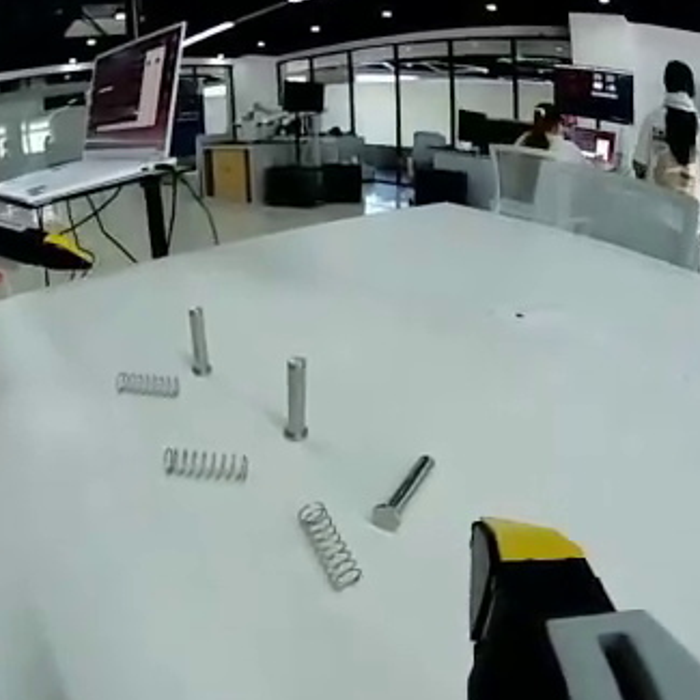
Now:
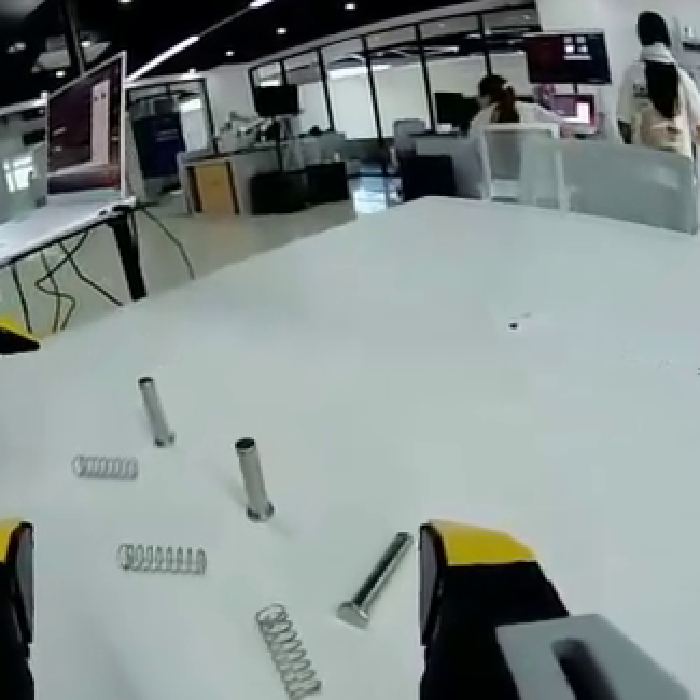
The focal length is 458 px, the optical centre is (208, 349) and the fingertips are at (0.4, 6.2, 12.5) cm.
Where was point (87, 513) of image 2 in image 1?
[128, 423]
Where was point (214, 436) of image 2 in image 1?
[250, 369]
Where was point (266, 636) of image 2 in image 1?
[307, 532]
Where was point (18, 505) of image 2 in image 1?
[58, 413]
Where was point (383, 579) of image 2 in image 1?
[412, 489]
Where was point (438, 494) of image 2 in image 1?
[451, 444]
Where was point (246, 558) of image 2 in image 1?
[283, 470]
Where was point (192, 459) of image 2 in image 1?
[229, 387]
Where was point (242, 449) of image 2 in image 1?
[292, 366]
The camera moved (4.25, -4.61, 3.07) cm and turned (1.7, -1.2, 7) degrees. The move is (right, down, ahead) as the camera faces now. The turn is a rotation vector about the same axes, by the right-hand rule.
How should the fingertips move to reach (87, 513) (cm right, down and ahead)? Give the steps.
In image 1: (128, 423)
Lens distortion: too large to triangulate
Estimated depth ≈ 30.9 cm
Right of the camera ≈ -8.8 cm
Down from the camera ≈ 12.0 cm
Offset = (right, down, depth) - fingertips = (-8.8, 12.0, 30.9) - (0.4, 6.2, 12.5) = (-9.2, 5.8, 18.4) cm
Between the fingers? no
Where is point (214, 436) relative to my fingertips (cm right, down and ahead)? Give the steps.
In image 1: (250, 369)
Lens distortion: small
Without the rotation = (250, 369) rotated by (-1.7, 1.2, -7) degrees = (263, 377)
Shift in y = 377 - 436 = -59 px
Pixels from centre = 377 - 349 = 28 px
Depth = (focal length × move down - pixels from centre × move ahead) / shift = (458 × (-4.61) - 28 × 3.07) / (-59) = (-2111.38 - 85.96) / (-59) = -2197.34 / (-59) = 37.2 cm
Right of the camera = (x - centre x) × depth / focal length = (214 - 208) × 37.2 / 458 = 0.5 cm
Down from the camera = (y - centre y) × depth / focal length = (436 - 349) × 37.2 / 458 = 7.1 cm
Offset = (right, down, depth) - fingertips = (0.5, 7.1, 37.2) - (0.4, 6.2, 12.5) = (0.1, 0.9, 24.7) cm
Between the fingers? no
